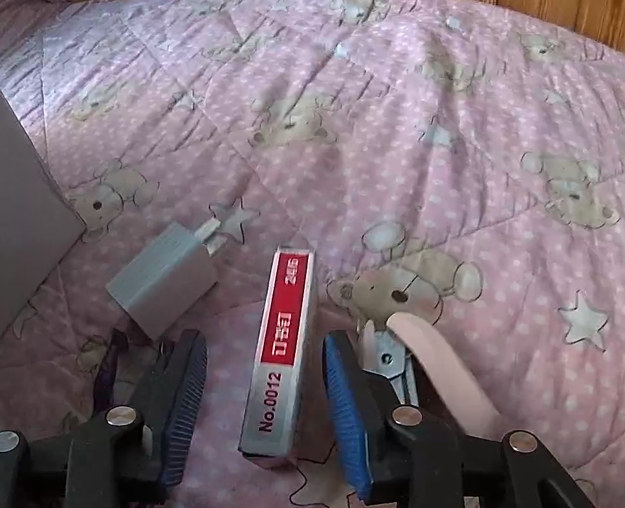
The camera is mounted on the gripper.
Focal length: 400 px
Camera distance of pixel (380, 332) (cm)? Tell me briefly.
14.2 cm from the camera.
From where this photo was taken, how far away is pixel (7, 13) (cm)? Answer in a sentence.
I'd estimate 46.7 cm.
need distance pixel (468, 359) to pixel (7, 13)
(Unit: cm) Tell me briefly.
Just about 84.1 cm.
